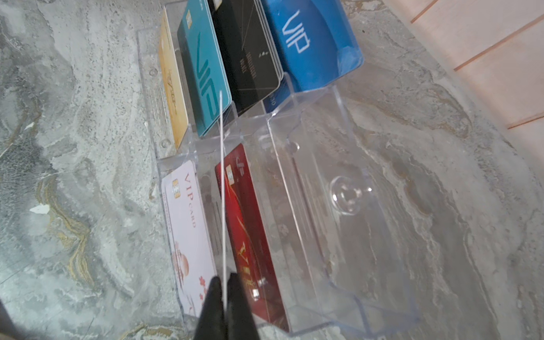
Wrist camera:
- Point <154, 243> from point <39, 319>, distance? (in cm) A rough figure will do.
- They're about 8 cm apart.
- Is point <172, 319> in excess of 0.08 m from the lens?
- Yes.
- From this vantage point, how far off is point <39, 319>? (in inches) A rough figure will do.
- Around 6 in.
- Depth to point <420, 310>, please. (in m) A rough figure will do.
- That's 0.24 m.
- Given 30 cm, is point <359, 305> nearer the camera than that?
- Yes.
